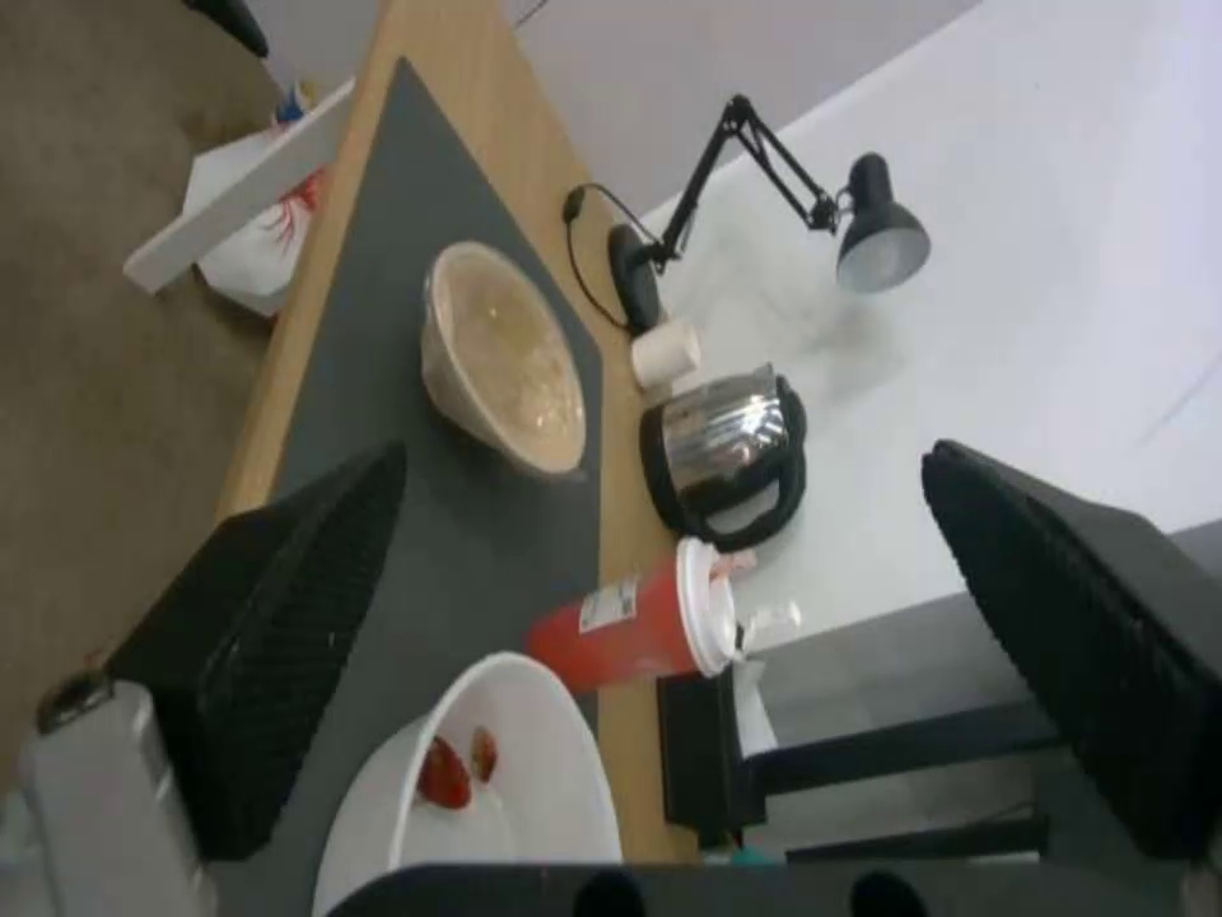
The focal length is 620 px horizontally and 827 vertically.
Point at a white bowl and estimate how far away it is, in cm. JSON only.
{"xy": [545, 810], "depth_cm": 49.2}
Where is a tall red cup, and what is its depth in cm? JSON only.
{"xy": [663, 622], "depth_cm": 50.4}
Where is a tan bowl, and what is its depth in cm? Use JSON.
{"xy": [498, 367], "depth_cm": 61.1}
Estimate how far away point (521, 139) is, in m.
0.824
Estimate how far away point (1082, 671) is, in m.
0.083
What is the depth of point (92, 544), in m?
0.985
